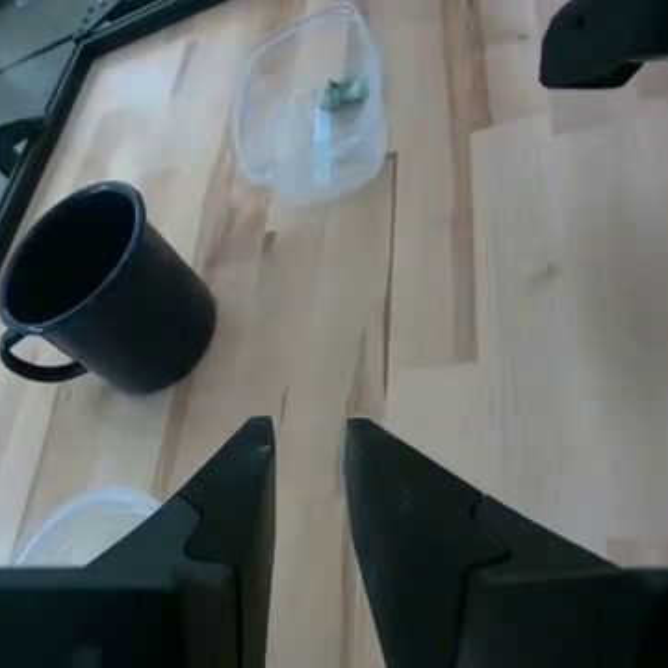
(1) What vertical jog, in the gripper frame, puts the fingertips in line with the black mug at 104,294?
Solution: Down by 1.0 inches
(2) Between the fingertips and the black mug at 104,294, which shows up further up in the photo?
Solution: The black mug at 104,294
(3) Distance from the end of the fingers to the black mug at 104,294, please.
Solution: Approximately 8.4 inches
